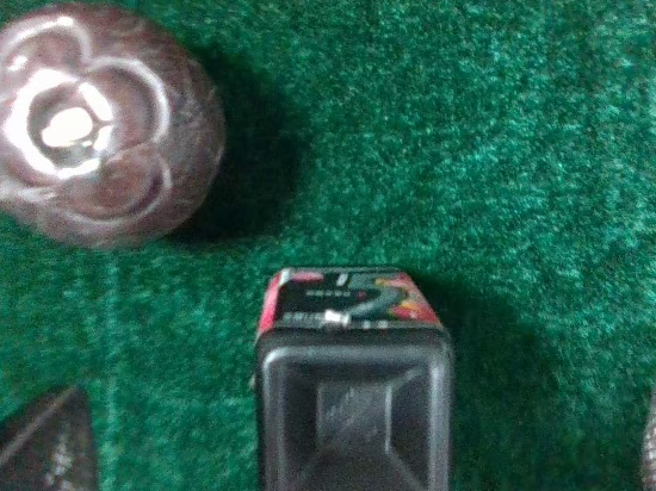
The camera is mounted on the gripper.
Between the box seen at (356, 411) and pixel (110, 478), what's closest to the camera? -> box seen at (356, 411)
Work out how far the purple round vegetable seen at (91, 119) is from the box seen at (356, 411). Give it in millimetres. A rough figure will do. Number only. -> 83
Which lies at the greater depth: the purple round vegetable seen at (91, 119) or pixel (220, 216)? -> pixel (220, 216)
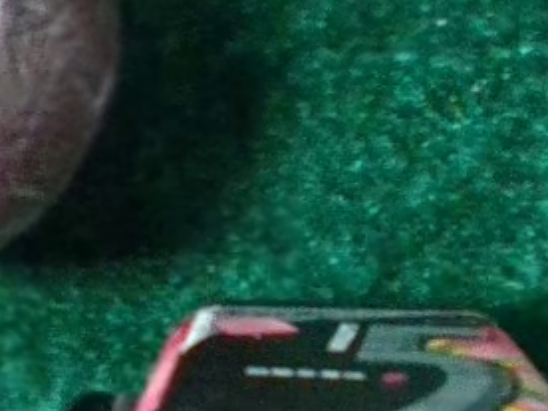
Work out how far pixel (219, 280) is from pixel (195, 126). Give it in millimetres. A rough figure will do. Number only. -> 23
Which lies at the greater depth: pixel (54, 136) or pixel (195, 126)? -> pixel (195, 126)
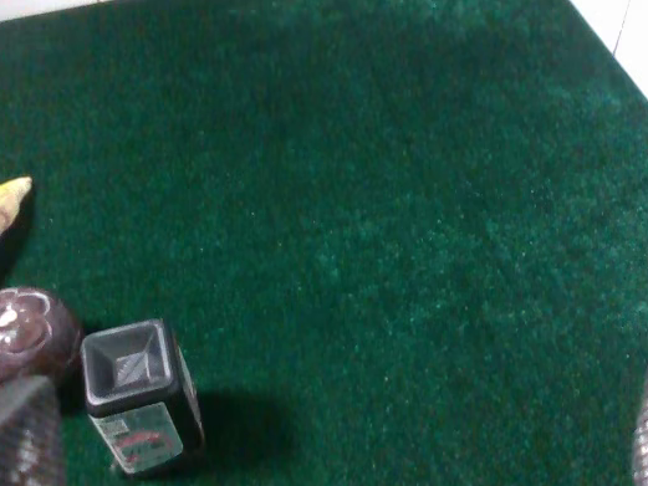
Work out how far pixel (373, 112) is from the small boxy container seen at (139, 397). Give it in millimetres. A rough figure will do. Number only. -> 287
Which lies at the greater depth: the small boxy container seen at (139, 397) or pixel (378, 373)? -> pixel (378, 373)
